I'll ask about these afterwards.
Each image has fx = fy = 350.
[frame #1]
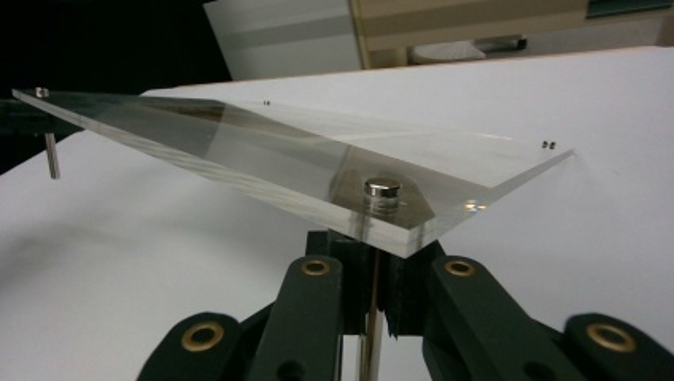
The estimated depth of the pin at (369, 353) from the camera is nine centimetres.
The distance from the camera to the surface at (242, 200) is twenty-nine centimetres.
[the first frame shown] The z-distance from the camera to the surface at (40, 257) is thirty centimetres.
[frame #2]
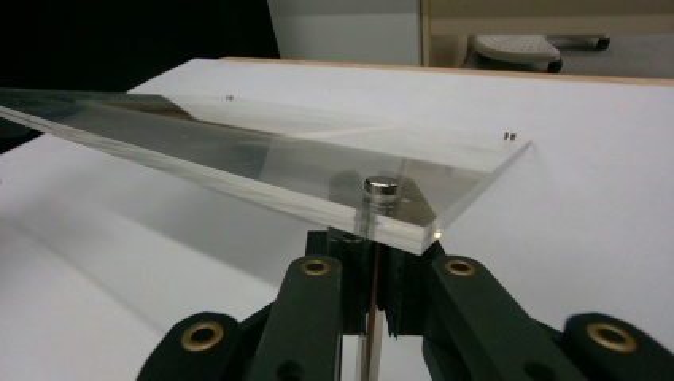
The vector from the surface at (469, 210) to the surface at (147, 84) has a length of fifty-three centimetres.
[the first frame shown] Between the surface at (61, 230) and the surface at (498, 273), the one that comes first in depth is the surface at (498, 273).
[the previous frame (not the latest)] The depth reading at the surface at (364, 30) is one hundred forty-two centimetres.
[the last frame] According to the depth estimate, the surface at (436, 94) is thirty-four centimetres from the camera.
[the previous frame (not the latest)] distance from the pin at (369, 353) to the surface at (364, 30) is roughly one hundred fifty-one centimetres
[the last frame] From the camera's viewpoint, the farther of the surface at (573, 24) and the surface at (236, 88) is the surface at (573, 24).
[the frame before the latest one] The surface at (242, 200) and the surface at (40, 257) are eighteen centimetres apart.
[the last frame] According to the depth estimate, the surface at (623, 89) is twenty-nine centimetres from the camera.
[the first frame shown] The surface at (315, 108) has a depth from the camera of forty-one centimetres.
